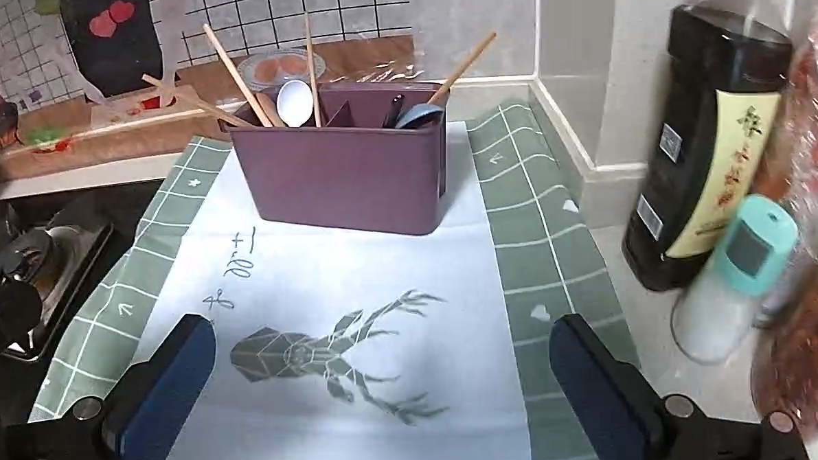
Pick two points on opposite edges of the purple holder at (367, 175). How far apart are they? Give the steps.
Actual size ≈ 13.7 cm
Edges: (336, 82), (336, 226)
Size in pixels = 226 - 82 = 144 px
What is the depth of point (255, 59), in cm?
48.5
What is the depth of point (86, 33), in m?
0.452
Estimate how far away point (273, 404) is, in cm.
25.4
